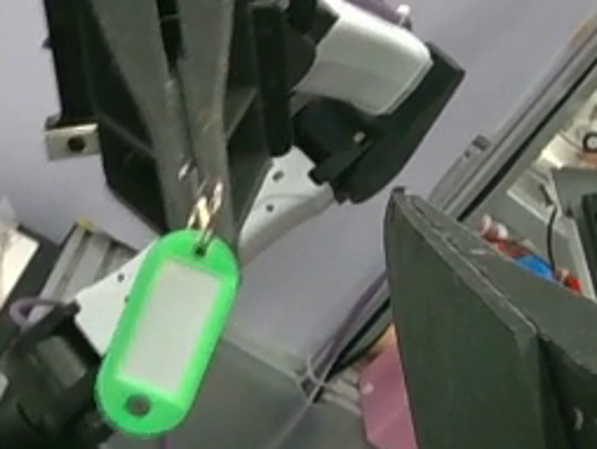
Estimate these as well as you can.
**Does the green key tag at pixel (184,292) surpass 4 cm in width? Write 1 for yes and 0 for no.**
0

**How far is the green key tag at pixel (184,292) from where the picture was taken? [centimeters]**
18.9 cm

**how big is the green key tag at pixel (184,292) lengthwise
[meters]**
0.043 m

